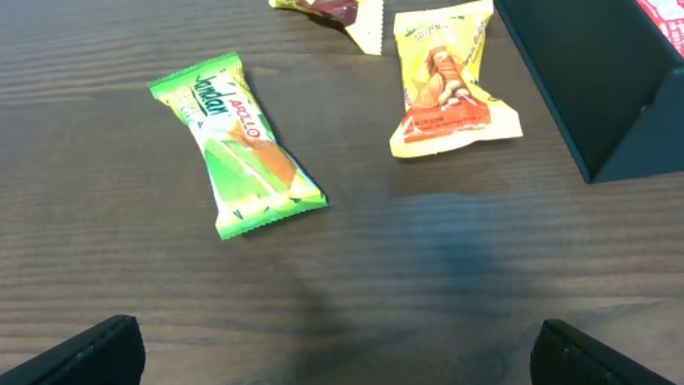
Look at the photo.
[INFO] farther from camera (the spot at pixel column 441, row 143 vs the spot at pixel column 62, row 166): the spot at pixel column 62, row 166
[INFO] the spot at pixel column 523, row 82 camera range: 26.6 cm
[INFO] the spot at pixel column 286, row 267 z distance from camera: 21.4 cm
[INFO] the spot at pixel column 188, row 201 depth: 24.2 cm
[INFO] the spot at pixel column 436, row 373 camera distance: 18.1 cm
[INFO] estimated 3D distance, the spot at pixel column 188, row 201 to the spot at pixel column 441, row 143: 14.4 cm
